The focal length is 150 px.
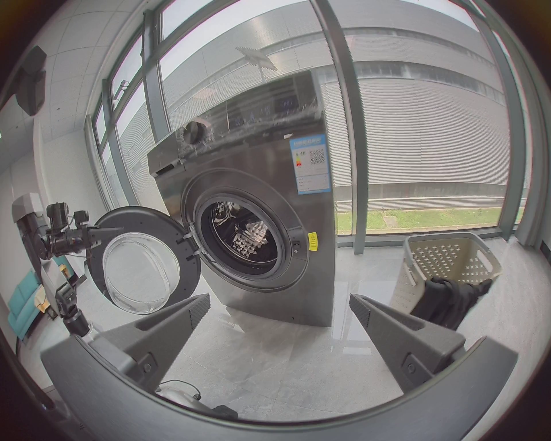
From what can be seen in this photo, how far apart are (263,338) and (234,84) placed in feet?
4.767

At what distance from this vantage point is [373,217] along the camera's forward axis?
90.1 cm

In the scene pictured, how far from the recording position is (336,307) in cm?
62.6

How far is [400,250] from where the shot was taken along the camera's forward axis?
0.813 m

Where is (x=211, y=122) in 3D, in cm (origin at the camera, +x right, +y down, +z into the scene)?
(-14.4, -22.2, 28.4)

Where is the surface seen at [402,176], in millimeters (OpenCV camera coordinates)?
(762, -266, 702)

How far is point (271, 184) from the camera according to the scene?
1.041 feet

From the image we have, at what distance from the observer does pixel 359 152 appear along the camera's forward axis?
0.631 metres

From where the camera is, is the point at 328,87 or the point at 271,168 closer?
the point at 271,168

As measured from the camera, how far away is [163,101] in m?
0.938

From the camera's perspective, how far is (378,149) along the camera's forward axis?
0.688 m

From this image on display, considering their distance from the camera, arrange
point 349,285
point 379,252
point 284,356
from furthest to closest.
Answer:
point 379,252, point 349,285, point 284,356

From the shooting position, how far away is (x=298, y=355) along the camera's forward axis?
1.538 feet

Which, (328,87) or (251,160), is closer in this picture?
(251,160)

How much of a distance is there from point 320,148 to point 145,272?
2.043ft

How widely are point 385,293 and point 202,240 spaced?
0.879 m

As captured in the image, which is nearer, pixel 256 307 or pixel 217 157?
pixel 217 157

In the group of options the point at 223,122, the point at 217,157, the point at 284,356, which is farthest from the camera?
the point at 284,356

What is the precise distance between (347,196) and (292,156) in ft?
2.426

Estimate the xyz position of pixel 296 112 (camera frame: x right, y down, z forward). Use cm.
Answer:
(3.6, -18.7, 22.2)

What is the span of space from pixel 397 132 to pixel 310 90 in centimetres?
77.3

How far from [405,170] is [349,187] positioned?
36.6 centimetres

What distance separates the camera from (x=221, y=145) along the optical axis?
30.1 centimetres
